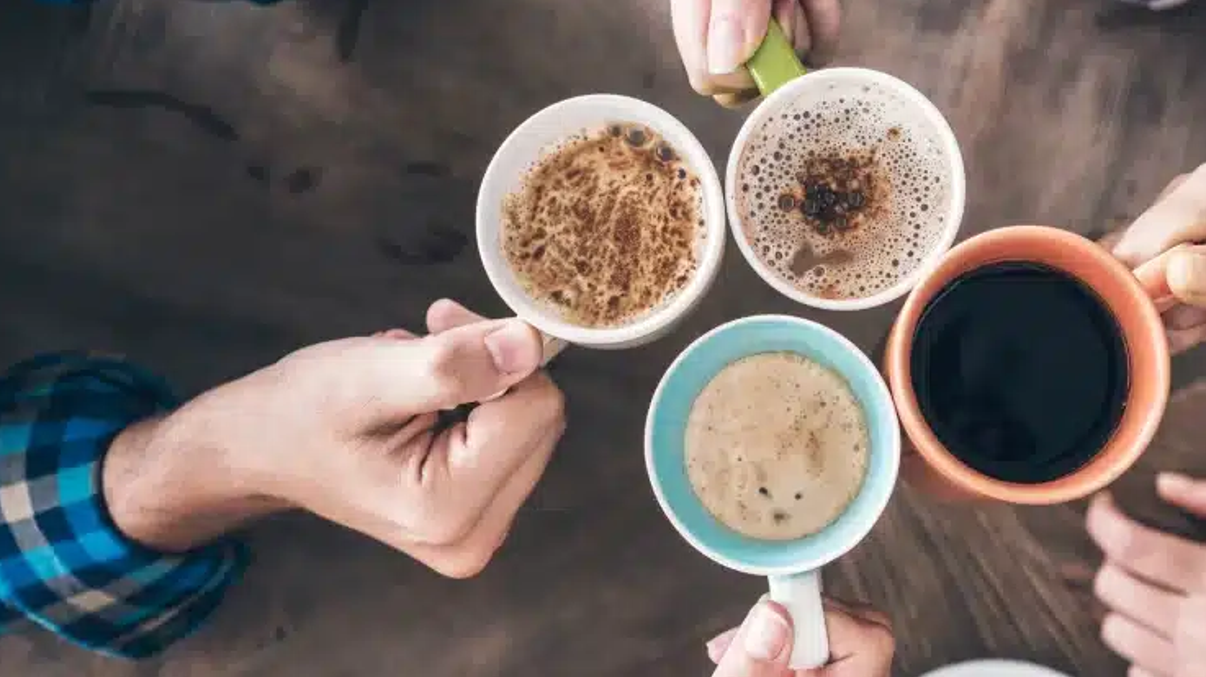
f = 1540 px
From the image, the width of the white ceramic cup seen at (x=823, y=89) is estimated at 8.3 cm.
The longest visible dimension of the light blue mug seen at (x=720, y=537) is 12.7 cm.
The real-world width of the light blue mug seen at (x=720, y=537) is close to 8.9 cm.
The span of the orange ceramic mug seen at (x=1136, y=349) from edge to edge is 9.7 cm.
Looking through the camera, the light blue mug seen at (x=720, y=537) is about 54.4 cm away.
